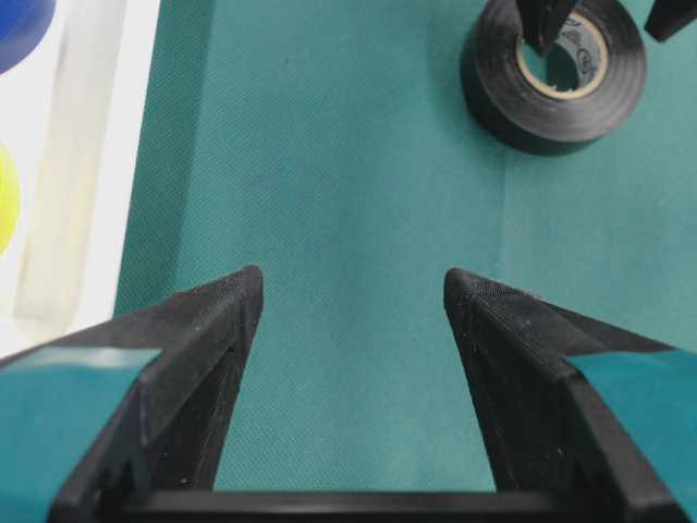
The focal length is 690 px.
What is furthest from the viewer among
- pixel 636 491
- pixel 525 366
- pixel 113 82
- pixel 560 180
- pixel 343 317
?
pixel 560 180

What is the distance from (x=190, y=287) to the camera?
24.7 centimetres

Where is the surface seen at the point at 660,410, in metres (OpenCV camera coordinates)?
(0.041, 0.019, 0.087)

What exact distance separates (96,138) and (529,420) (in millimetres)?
165

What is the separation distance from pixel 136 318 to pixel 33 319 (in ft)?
0.437

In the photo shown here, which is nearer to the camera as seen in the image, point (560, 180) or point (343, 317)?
point (343, 317)

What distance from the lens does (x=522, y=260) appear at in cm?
26.7

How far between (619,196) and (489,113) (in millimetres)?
64

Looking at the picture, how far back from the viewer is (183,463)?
0.123 m

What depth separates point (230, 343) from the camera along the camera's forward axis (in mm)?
141

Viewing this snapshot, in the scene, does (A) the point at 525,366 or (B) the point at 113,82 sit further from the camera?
(B) the point at 113,82

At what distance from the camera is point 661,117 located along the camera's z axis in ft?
0.935

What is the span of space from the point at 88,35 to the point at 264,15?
66mm

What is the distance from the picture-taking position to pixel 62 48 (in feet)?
0.831

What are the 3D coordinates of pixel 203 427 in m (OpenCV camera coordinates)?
(-0.025, 0.032, 0.131)

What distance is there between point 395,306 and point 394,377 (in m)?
0.026

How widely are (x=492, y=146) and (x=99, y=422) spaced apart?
0.216 meters

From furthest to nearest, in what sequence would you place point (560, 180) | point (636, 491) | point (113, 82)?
point (560, 180) > point (113, 82) > point (636, 491)

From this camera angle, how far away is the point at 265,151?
260 mm

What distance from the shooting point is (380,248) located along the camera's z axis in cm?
26.0

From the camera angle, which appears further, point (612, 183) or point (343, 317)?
point (612, 183)

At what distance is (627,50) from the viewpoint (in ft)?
0.874

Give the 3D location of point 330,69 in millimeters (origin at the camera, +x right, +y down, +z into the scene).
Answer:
(-2, -73, 270)
